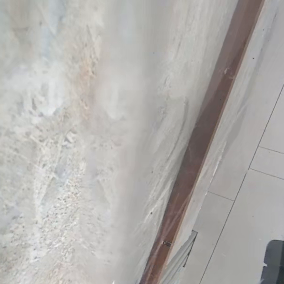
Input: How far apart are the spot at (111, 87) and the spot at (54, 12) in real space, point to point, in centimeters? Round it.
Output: I'd say 5 cm.
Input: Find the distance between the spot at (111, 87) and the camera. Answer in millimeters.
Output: Maybe 132 mm.
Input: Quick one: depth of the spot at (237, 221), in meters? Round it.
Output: I'd estimate 0.64 m.
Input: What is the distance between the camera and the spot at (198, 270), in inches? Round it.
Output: Roughly 26 in.
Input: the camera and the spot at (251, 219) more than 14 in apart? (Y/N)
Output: Y
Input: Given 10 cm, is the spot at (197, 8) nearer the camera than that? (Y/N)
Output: N
